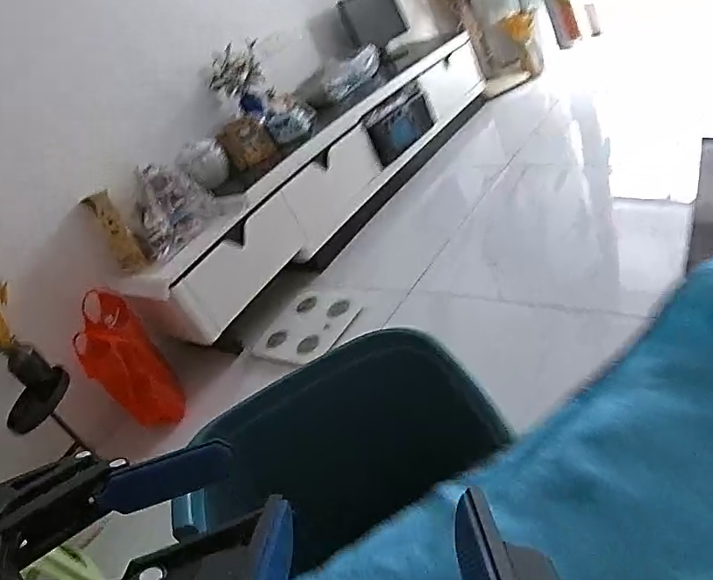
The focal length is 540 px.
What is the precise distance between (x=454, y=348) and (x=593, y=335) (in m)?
0.355

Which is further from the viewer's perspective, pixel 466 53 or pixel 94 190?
pixel 466 53

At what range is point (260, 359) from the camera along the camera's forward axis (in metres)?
1.646

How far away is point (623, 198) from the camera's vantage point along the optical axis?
1.618m

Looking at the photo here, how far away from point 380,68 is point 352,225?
2.910 ft

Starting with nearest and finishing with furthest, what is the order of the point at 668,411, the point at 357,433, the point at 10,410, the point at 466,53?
the point at 668,411 → the point at 357,433 → the point at 10,410 → the point at 466,53

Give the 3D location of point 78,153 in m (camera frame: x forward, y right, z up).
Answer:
(1.563, -0.900, 0.474)

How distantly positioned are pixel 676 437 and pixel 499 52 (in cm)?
321.0

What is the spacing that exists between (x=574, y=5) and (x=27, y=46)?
3128 mm

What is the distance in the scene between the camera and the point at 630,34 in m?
3.070

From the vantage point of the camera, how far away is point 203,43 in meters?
1.885

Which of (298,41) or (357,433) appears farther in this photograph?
(298,41)

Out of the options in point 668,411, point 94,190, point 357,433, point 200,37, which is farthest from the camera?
point 200,37

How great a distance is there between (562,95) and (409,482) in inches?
104.30

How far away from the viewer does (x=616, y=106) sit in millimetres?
2217

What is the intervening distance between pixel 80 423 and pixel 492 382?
1289mm

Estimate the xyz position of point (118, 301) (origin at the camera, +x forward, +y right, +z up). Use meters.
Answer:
(1.520, -0.716, -0.016)

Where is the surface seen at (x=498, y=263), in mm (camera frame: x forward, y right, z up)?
(1572, 421, 85)

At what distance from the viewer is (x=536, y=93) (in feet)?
8.726

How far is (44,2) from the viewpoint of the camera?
1410 millimetres

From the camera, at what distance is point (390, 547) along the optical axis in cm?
18.5

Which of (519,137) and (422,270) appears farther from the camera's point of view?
(519,137)

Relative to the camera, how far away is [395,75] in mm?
2256
